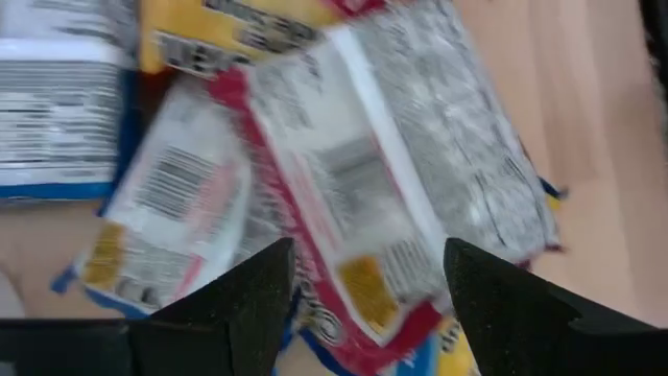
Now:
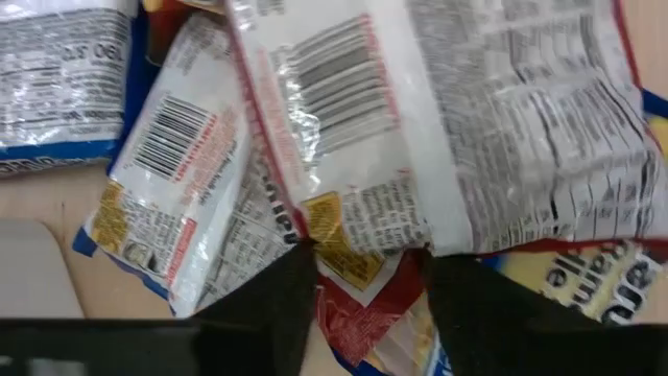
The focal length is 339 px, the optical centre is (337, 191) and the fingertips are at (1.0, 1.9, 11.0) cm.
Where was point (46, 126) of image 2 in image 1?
[30, 168]
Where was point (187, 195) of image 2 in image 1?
[194, 235]
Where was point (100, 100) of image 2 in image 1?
[98, 146]
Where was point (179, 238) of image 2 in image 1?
[185, 273]
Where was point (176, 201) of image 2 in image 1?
[183, 239]
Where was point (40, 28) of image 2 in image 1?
[25, 72]
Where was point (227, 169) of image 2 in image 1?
[231, 213]
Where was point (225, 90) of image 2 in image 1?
[225, 144]
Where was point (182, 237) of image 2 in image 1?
[189, 272]
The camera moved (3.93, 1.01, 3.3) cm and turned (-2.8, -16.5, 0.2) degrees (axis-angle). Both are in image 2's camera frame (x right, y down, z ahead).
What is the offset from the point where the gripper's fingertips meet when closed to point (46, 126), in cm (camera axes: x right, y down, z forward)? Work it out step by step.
Same point in image 1: (30, 168)
Lens distortion: small
With the camera's turn undone = (30, 168) rotated by (2.8, 16.5, -0.2) degrees = (173, 158)
Parallax in x = 173 - 46 = 127 px
Pixels from centre = 173 - 337 = -164 px
Depth = (focal length * move right - pixels from centre * move ahead) / parallax = (339 * 3.93 - (-164) * 3.3) / 127 = (1332.27 - (-541.2)) / 127 = 1873.47 / 127 = 14.8 cm
Right of the camera ~ -12.9 cm
Down from the camera ~ -2.9 cm
Offset = (right, down, depth) - fingertips = (-12.9, -2.9, 14.8) - (1.0, 1.9, 11.0) = (-13.9, -4.8, 3.8) cm
Between the fingers? no
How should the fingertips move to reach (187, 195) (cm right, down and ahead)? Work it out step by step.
Same point in image 1: (194, 235)
Lens distortion: small
With the camera's turn undone = (194, 235) rotated by (2.8, 16.5, -0.2) degrees = (300, 216)
Parallax in x = 300 - 187 = 113 px
Pixels from centre = 300 - 337 = -37 px
Depth = (focal length * move right - pixels from centre * move ahead) / parallax = (339 * 3.93 - (-37) * 3.3) / 113 = (1332.27 - (-122.1)) / 113 = 1454.37 / 113 = 12.9 cm
Right of the camera = (x - centre x) * depth / focal length = (187 - 337) * 12.9 / 339 = -5.7 cm
Down from the camera = (y - centre y) * depth / focal length = (195 - 191) * 12.9 / 339 = 0.2 cm
Offset = (right, down, depth) - fingertips = (-5.7, 0.2, 12.9) - (1.0, 1.9, 11.0) = (-6.7, -1.7, 1.9) cm
Between the fingers? no
